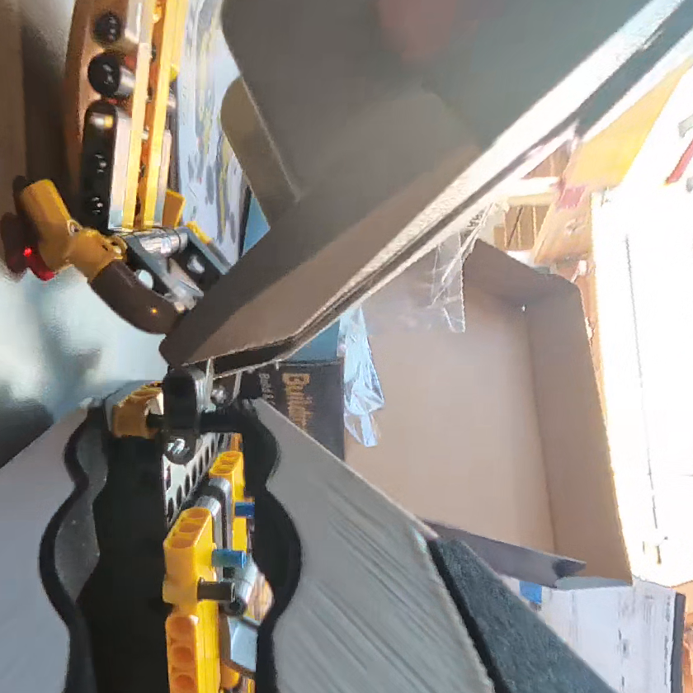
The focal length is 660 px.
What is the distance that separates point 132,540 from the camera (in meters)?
0.136

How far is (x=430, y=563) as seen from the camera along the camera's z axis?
9.3 cm

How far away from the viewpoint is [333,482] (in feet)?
0.355

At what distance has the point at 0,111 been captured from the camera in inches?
4.80

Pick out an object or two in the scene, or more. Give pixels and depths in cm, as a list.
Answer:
- cardboard box (492, 412): 68.9 cm

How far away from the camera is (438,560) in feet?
0.309
